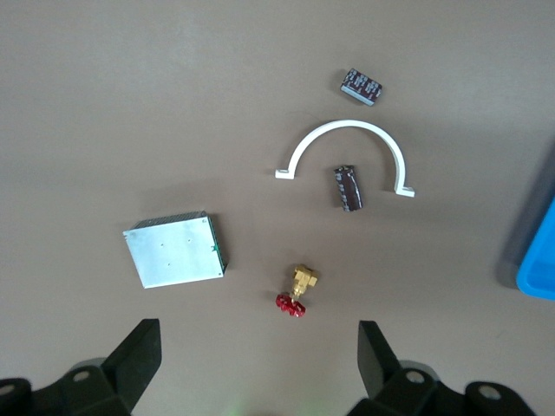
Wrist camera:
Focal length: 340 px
> sideways + vertical offset from gripper axis to the dark striped electrolytic capacitor at (345, 177)
A. 10.0 cm right, 8.3 cm up B. 10.0 cm left, 8.3 cm down C. 10.0 cm right, 8.3 cm down D. 10.0 cm left, 8.3 cm up
A. 10.0 cm right, 8.3 cm up
> What's the forward offset of the dark striped electrolytic capacitor at (345, 177) from the fingertips along the tool axis?
A. 31.1 cm B. 19.2 cm
A. 31.1 cm
